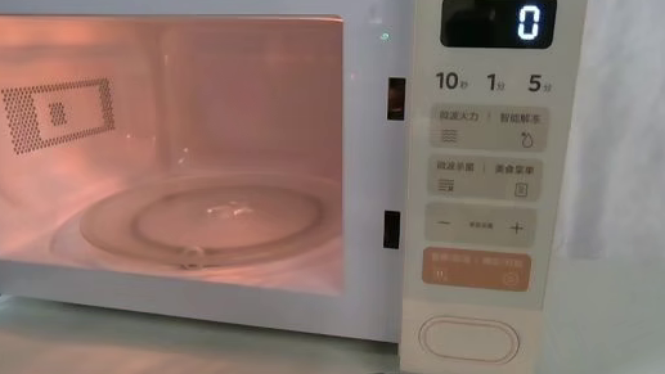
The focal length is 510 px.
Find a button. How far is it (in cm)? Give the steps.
Position in the image: (482, 341)
Opposite edges: (419, 333), (519, 345)
Size in pixels = √((519 - 419)² + (345 - 333)²) = 101 px
Real size ≈ 5.7 cm
Distance from the camera = focal length × real size / size in pixels = 510 × 5.7 / 101 = 28.8 cm
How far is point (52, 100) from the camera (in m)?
0.41
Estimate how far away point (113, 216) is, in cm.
44.6
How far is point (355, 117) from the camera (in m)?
0.27
